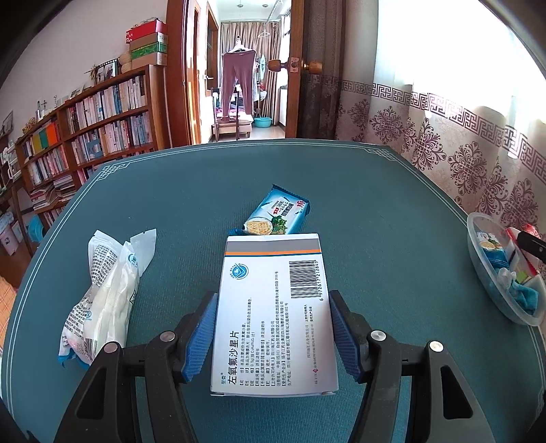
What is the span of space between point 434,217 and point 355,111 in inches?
26.01

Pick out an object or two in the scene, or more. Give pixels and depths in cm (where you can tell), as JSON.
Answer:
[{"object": "teal table mat", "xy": [375, 211], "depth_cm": 26.4}, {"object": "white medicine box", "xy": [273, 317], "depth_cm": 10.6}, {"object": "blue cracker packet", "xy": [281, 214], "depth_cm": 21.3}, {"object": "clear plastic bowl", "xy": [478, 258]}, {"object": "crumpled white plastic pouch", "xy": [102, 292], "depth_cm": 11.1}]

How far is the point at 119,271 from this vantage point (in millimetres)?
131

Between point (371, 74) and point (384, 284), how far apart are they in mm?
789

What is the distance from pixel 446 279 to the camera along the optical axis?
0.593 feet

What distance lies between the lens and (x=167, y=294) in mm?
162

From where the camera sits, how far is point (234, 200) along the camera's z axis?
0.863 ft

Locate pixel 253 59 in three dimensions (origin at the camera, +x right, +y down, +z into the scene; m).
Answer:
(-0.258, -2.137, 1.798)

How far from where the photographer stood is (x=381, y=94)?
504 mm

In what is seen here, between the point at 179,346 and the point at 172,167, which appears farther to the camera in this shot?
the point at 172,167

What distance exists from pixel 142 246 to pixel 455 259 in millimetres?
359

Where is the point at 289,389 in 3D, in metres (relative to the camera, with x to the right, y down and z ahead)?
(0.007, 0.069, 0.079)

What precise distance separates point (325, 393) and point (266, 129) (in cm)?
390.9

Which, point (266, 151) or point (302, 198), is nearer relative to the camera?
point (302, 198)

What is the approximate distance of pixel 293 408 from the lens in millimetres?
105

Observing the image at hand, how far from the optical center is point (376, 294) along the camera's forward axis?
0.171 metres

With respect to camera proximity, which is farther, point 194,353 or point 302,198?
point 302,198

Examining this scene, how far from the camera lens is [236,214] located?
0.243 meters
